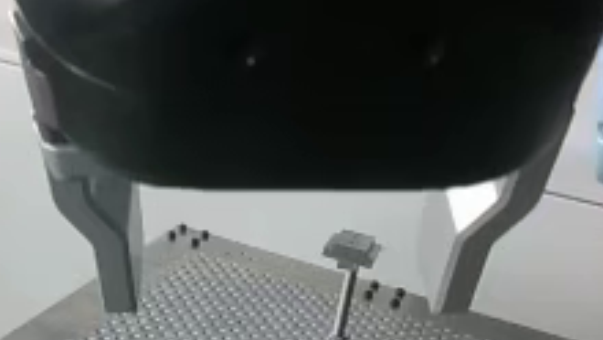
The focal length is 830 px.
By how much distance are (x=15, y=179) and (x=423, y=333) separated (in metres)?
1.106

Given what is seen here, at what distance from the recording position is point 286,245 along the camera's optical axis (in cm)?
158.4

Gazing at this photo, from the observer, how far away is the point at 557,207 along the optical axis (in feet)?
4.639

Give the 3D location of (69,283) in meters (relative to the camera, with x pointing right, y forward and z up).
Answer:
(-0.489, 1.715, -0.239)

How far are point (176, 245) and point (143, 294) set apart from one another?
0.139 m

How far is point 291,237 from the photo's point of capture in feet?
5.169

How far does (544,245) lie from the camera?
144.0cm

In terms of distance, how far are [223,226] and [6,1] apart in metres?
0.738

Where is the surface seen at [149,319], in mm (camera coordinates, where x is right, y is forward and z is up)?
(-143, 769, -141)

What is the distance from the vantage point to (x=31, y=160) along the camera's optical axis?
1656 mm

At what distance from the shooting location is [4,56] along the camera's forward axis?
161.2cm

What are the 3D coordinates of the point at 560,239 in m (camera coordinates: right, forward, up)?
(0.429, 1.432, -0.119)

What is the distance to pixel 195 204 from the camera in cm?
162.7

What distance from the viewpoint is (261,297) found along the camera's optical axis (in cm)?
86.0

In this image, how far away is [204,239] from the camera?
0.974 m
